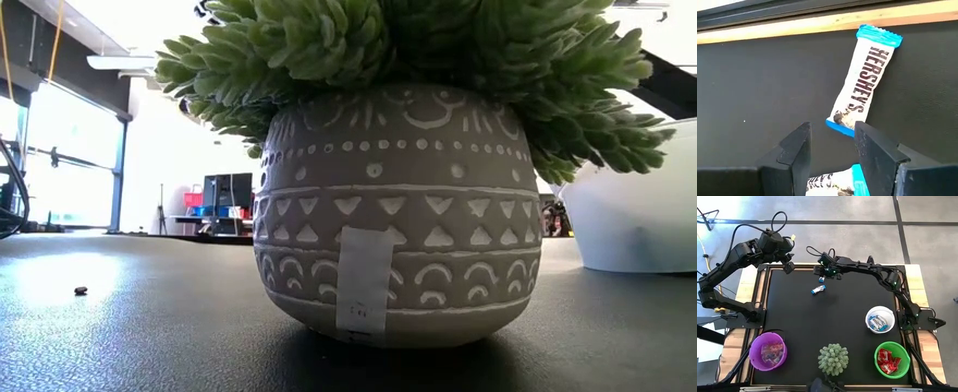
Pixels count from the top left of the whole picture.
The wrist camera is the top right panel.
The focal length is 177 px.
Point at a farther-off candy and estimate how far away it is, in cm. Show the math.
Location: (862, 81)
Opposite edges: (841, 132), (882, 29)
Apparent size = sqrt((882 - 841)**2 + (132 - 29)**2) = 111 px
Physical size ~ 8.8 cm
Depth = focal length * physical size / apparent size = 177 * 8.8 / 111 = 14.0 cm
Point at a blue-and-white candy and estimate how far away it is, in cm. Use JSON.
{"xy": [828, 179], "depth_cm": 15.4}
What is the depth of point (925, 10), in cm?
12.3
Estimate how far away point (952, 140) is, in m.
0.124
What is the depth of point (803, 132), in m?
0.085
